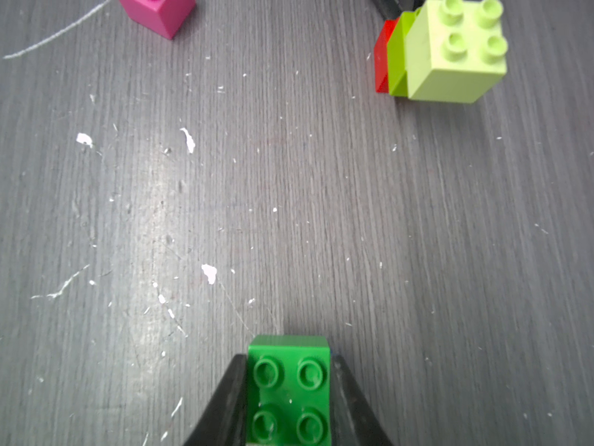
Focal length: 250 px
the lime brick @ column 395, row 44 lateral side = right
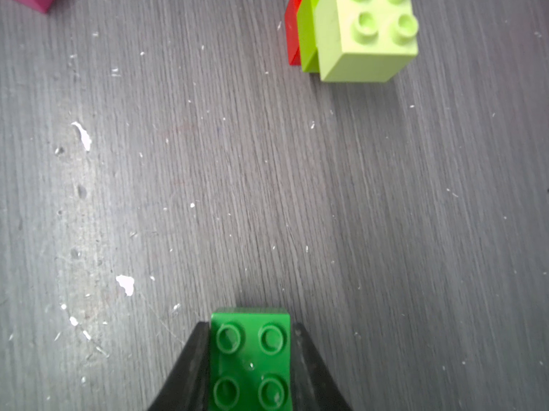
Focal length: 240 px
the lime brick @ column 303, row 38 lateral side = right
